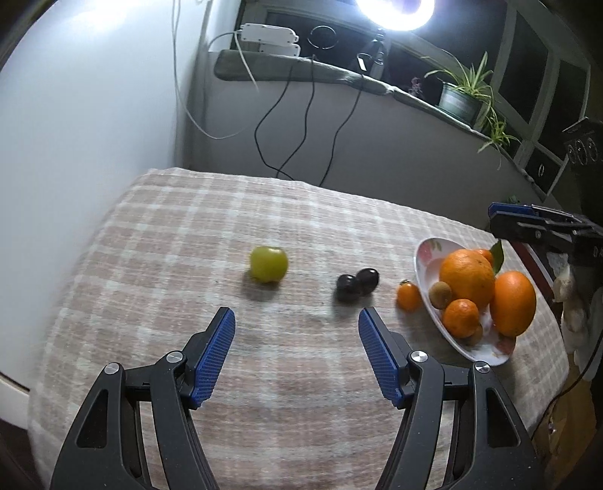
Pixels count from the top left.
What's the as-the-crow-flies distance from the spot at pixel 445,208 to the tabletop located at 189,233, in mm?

~816 mm.

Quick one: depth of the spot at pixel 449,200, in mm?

~679 mm.

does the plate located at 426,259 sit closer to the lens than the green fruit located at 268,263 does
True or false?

False.

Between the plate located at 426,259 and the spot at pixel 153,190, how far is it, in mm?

~348 mm.

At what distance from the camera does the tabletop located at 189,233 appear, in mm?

~218 mm.

